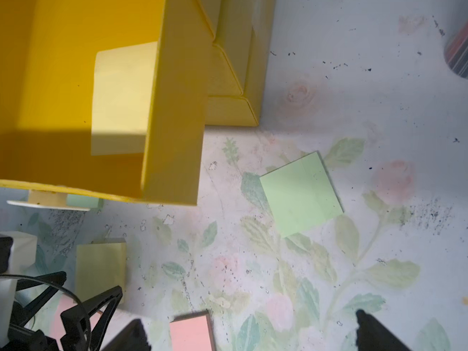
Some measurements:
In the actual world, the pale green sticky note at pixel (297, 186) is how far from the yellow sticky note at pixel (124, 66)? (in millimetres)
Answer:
209 millimetres
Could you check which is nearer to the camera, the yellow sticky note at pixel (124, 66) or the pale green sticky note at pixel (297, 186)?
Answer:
the yellow sticky note
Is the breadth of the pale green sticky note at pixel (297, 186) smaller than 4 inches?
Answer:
yep
